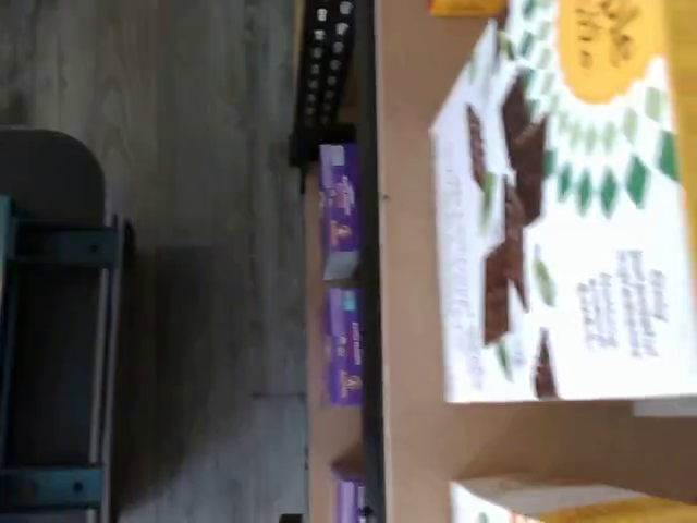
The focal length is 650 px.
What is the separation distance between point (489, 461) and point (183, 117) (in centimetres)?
92.8

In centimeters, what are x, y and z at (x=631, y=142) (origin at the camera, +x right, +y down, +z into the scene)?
(6.3, -3.0, 15.3)

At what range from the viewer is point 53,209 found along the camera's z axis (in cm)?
70.1

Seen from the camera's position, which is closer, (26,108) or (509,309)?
(509,309)

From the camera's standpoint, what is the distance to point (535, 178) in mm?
205

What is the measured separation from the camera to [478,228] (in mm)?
260

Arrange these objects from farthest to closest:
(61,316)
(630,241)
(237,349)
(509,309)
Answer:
(237,349) → (61,316) → (509,309) → (630,241)

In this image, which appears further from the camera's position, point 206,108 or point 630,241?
point 206,108

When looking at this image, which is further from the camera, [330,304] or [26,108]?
[26,108]

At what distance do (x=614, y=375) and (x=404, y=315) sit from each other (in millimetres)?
170

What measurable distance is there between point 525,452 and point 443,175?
0.458 ft

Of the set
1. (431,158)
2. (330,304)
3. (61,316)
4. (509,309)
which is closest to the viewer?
(509,309)

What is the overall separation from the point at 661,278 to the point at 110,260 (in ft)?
2.05

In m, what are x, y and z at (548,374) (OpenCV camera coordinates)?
(0.058, 0.030, 0.199)

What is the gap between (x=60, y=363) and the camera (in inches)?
26.75

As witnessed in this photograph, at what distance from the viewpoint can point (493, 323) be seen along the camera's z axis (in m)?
0.24

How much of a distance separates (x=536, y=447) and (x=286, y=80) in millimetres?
940

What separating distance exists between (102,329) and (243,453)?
0.38m

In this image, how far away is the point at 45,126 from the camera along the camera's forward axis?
1.07 metres

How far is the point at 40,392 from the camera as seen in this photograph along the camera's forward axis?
0.67 m

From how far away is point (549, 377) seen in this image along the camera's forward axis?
0.651ft

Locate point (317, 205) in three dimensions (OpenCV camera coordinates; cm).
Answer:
(-6.3, -10.7, 102.8)

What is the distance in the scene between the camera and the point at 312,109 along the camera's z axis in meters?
0.89
